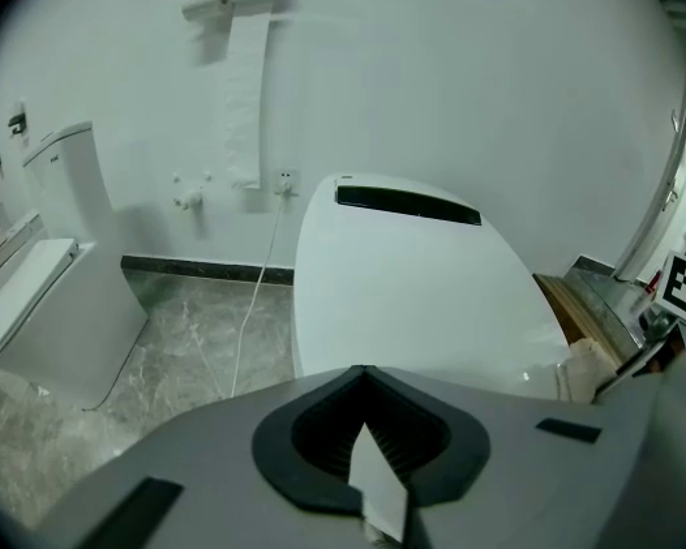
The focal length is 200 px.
the spot at pixel (217, 116) camera depth (cm) = 43.7
camera range gap the spot at pixel (330, 124) over the spot at pixel (348, 209) (cm) = 16.6
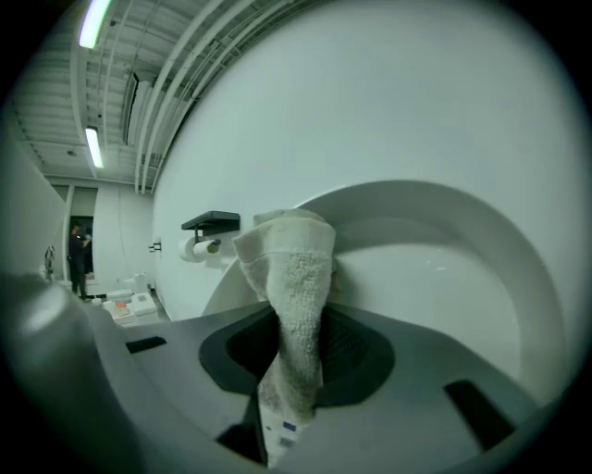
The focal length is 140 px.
the spot at pixel (231, 203) camera depth (cm) = 41.3
camera range gap the spot at pixel (262, 182) over the spot at pixel (372, 121) (cm) = 14.3
